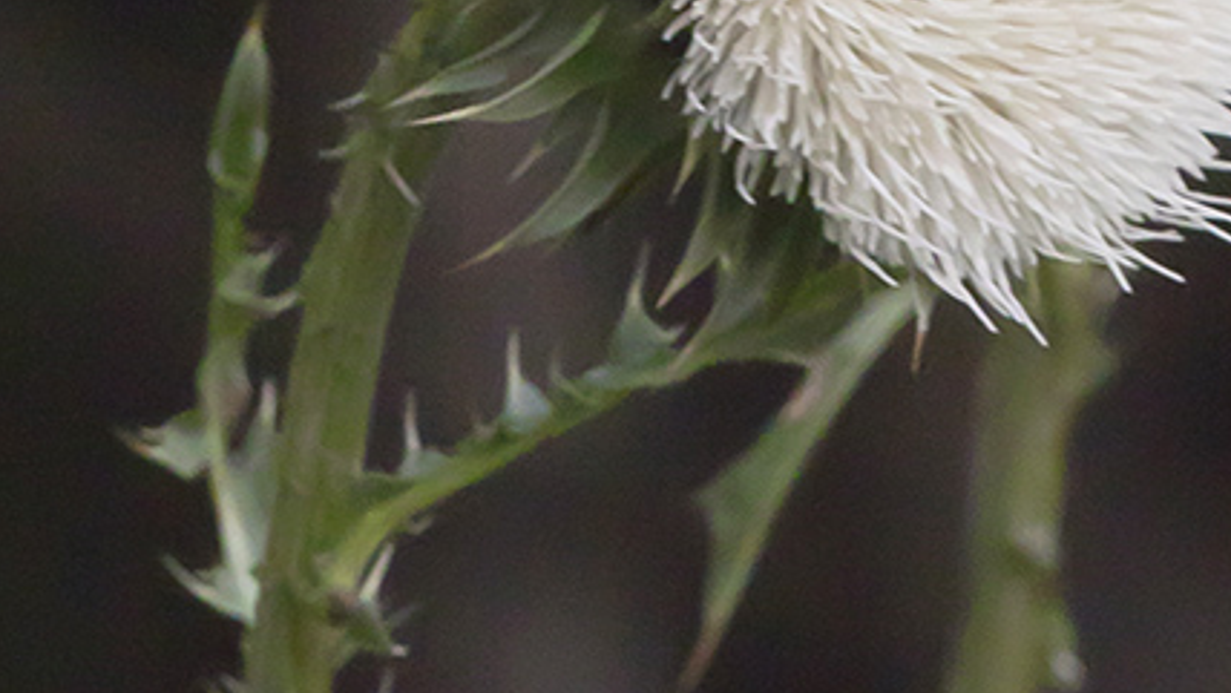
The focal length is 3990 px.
The range from the camera to the green leaf located at (783, 464) is 24.1 cm.
Point (1094, 231) appears at a camera distance of 20.3 cm.
The photo places point (878, 165) at a depth of 20.1 cm.
The range from the camera to point (637, 33) is 20.6 cm.
